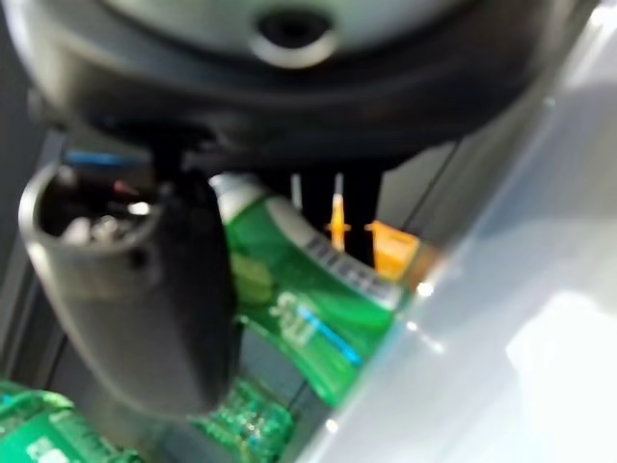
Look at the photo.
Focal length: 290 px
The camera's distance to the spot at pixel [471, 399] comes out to 75 mm.
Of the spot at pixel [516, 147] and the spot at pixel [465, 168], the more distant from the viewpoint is the spot at pixel [465, 168].
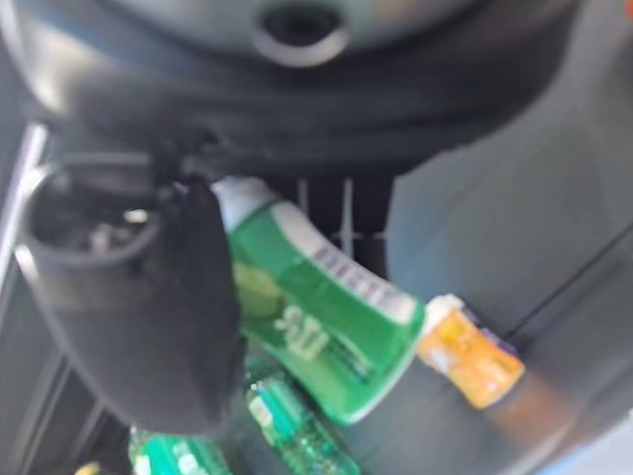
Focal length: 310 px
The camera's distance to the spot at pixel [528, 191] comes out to 315 mm.
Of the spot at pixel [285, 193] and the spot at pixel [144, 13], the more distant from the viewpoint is the spot at pixel [285, 193].
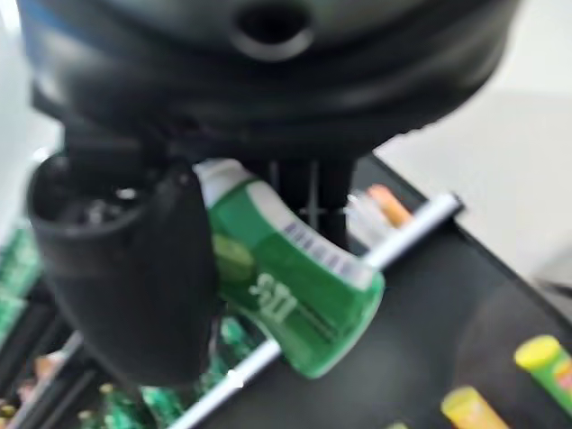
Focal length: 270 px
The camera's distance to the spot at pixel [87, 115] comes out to 52 mm.
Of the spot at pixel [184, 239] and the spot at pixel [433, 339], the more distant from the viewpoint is the spot at pixel [433, 339].
